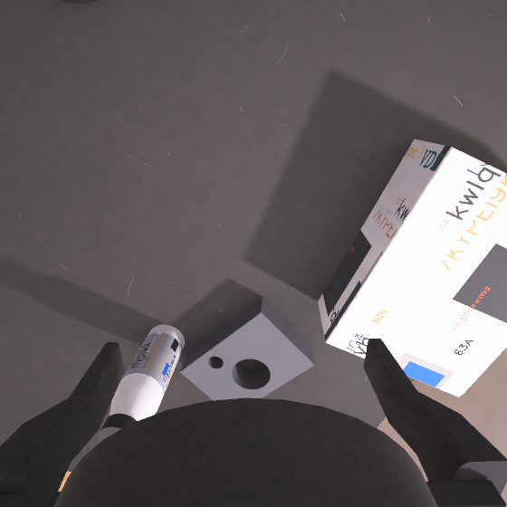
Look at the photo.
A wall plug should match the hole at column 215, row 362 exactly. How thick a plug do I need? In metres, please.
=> 0.016 metres
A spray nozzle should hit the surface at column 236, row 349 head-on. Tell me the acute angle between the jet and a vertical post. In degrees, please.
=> 0 degrees
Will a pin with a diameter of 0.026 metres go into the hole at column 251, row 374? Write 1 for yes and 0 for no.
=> 1
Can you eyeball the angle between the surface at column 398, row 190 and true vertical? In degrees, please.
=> 0 degrees
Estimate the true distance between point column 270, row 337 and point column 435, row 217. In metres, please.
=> 0.186 metres
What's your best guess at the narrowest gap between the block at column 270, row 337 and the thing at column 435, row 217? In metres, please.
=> 0.040 metres
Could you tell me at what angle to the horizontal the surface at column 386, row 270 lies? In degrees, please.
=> 0 degrees
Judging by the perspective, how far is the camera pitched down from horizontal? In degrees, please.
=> 67 degrees
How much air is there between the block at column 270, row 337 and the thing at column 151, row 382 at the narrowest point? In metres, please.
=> 0.007 metres
